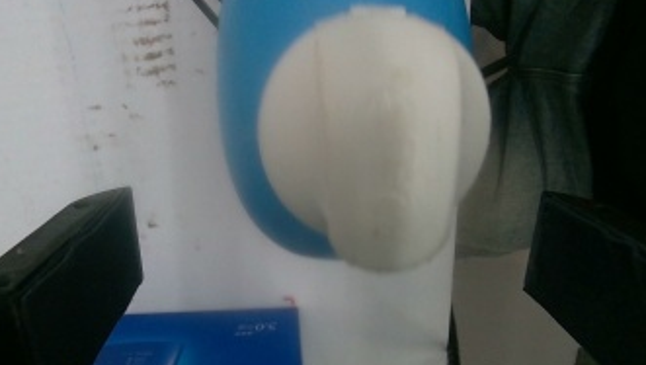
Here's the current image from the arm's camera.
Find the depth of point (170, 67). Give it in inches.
about 12.2 in

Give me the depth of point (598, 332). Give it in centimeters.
about 8.2 cm

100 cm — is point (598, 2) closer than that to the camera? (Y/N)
Y

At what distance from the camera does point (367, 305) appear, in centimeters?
about 38.6 cm

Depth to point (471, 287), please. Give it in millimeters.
about 1169 mm

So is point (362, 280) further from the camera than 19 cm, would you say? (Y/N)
Y

